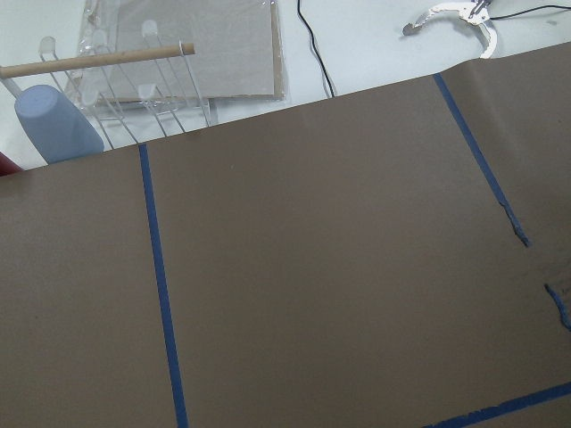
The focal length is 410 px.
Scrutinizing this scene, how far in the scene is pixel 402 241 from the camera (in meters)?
0.473

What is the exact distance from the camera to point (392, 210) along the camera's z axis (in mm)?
488

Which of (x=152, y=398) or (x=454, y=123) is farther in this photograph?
(x=454, y=123)

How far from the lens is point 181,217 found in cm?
49.4

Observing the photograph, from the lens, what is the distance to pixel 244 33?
2.375ft

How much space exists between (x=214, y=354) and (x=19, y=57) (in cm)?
65.7

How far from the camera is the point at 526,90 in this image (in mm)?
547

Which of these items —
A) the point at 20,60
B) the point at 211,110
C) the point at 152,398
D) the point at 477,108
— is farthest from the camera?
the point at 20,60

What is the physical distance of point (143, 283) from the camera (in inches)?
18.27

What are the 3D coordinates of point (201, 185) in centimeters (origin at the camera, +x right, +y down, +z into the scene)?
(-10.4, -3.9, 50.9)

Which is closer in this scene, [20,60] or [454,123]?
[454,123]

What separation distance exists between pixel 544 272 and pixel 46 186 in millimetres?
592

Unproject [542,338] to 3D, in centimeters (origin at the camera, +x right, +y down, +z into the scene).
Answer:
(26.6, 12.6, 42.8)

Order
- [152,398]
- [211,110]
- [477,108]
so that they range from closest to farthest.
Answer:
[152,398]
[477,108]
[211,110]

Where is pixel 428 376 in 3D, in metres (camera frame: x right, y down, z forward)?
(0.144, 0.161, 0.417)

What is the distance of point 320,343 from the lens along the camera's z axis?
17.06 inches

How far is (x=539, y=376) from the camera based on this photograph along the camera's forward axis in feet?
1.356

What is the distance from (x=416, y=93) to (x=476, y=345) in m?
0.322

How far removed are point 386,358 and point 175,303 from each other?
0.232m

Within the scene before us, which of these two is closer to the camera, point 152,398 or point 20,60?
point 152,398

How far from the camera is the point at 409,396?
411 millimetres

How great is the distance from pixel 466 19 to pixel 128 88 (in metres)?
0.580

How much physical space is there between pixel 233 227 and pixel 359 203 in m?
0.152
